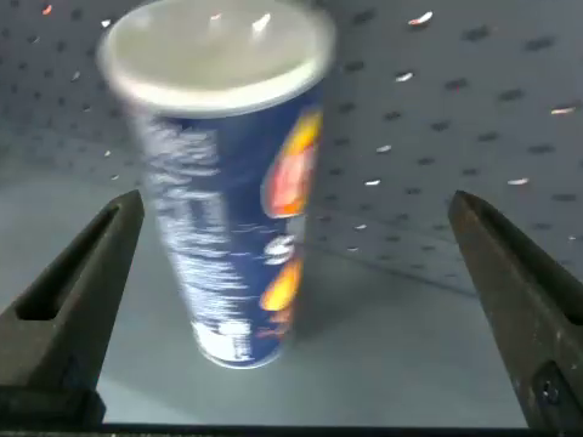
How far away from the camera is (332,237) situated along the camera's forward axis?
31.8cm

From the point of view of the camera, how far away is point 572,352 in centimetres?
7.4

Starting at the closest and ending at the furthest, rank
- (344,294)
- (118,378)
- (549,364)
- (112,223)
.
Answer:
1. (549,364)
2. (112,223)
3. (118,378)
4. (344,294)

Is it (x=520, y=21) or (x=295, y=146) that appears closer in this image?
(x=295, y=146)

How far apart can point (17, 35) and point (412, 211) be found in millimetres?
328

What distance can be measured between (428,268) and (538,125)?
13.1 cm

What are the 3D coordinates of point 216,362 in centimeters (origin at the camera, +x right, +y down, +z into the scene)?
(-5.0, 9.6, 26.2)

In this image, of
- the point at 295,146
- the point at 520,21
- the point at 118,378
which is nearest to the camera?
the point at 295,146

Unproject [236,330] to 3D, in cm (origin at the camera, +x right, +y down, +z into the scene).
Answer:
(-2.9, 6.0, 20.9)

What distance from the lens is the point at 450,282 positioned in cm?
31.2

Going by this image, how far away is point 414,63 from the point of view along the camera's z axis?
0.709ft

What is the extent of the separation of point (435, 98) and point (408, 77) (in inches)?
0.75

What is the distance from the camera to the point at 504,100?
21.2cm

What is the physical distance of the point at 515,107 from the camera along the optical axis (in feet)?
0.699

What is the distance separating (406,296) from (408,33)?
189mm

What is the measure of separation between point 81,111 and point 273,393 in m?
0.272

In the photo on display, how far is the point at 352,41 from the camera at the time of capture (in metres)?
0.219

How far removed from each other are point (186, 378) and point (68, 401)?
0.209 metres

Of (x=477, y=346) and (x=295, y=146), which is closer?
(x=295, y=146)

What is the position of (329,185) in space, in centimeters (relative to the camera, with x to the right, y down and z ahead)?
(2.7, -2.4, 28.8)

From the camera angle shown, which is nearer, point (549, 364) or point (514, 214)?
point (549, 364)

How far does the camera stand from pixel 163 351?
0.265 m

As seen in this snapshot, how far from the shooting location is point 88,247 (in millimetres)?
93
